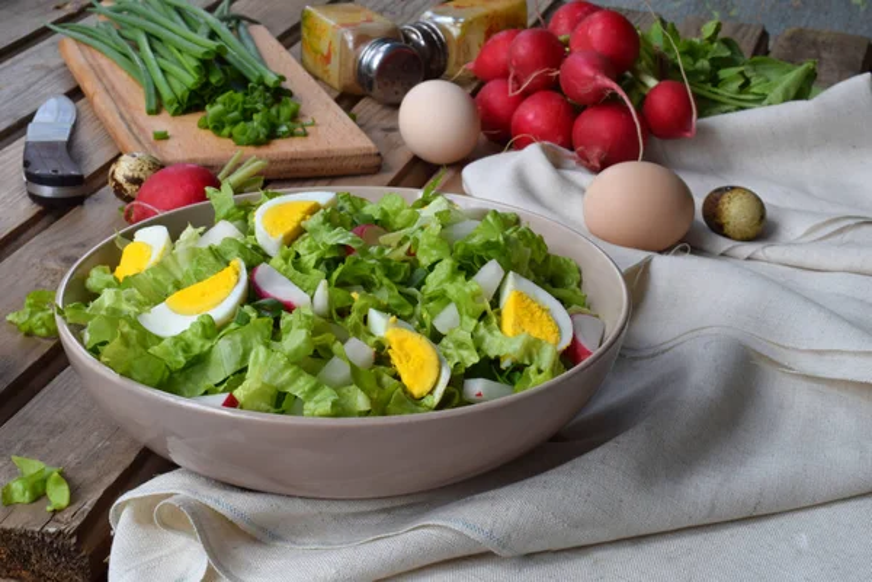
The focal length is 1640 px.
The longest side of the red radish at [170, 191] is approximately 50 mm.
The knife at [53, 154] is approximately 24 mm in width.
The scene depth at the beige salad bowl at [355, 437] is 616 mm.
The picture puts the wooden plank at [214, 149] at a depth of 951 mm.
